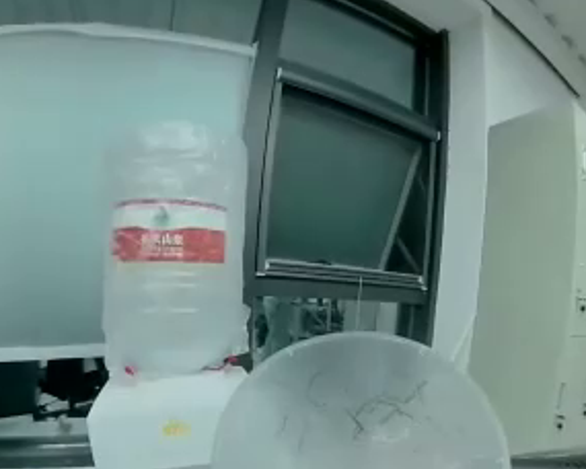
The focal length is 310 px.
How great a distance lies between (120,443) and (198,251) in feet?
1.087

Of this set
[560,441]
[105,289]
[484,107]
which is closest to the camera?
[105,289]

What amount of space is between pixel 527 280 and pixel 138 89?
63.78 inches

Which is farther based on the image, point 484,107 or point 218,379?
point 484,107

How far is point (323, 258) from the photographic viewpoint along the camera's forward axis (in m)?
1.484

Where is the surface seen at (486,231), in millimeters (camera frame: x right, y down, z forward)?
(818, -57, 1211)

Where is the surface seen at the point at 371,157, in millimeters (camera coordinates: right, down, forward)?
(374, -394, 1574)

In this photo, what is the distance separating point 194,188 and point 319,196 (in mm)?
980

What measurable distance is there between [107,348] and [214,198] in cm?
32.0

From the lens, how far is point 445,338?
1285 millimetres

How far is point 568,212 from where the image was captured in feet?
2.859

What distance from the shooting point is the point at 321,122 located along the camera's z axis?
1.475 metres

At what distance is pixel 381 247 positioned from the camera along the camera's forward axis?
64.55 inches

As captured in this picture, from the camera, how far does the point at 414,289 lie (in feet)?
4.630

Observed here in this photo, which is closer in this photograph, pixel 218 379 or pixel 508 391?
pixel 218 379

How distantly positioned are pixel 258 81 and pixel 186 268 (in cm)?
97.9

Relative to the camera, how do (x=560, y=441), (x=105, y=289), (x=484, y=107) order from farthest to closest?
(x=484, y=107), (x=560, y=441), (x=105, y=289)

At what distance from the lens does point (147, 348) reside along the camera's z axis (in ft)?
1.625

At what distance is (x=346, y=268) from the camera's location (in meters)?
1.298

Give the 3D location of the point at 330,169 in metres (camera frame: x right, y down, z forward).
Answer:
(0.165, -0.302, 1.493)

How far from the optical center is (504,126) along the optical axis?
1.218 m

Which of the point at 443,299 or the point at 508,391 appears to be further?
the point at 443,299

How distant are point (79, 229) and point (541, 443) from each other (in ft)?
5.965
